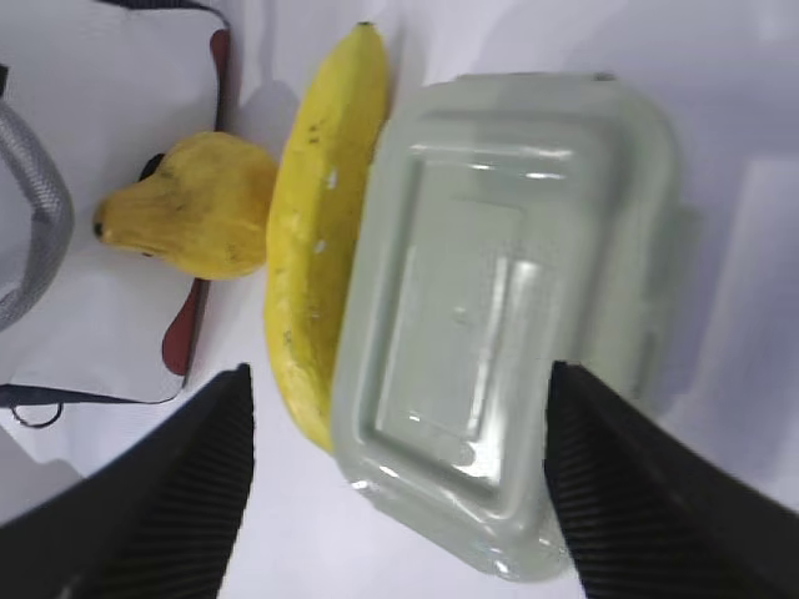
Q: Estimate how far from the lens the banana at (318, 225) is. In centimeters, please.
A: around 26.5 centimeters
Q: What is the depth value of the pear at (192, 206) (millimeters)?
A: around 281 millimeters
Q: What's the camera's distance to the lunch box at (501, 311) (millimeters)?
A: around 173 millimeters
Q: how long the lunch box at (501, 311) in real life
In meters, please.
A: around 0.142 meters
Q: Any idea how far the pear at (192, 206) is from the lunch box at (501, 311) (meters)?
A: around 0.169 meters
